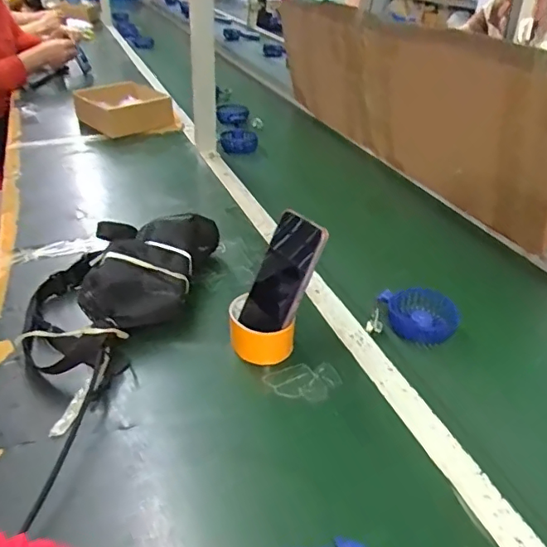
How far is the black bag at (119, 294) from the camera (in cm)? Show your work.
Endpoints: (198, 213), (46, 374)
True span ≈ 29.4 cm
Span in pixels = √((198 - 46)² + (374 - 213)²) = 221 px
Focal length ≈ 530 px
Distance = focal length × true span / span in pixels = 530 × 29.4 / 221 = 70.5 cm
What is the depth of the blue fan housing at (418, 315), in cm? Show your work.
Endpoints: (386, 315), (459, 315)
True span ≈ 9.5 cm
Span in pixels = 459 - 386 = 73 px
Distance = focal length × true span / span in pixels = 530 × 9.5 / 73 = 69.0 cm
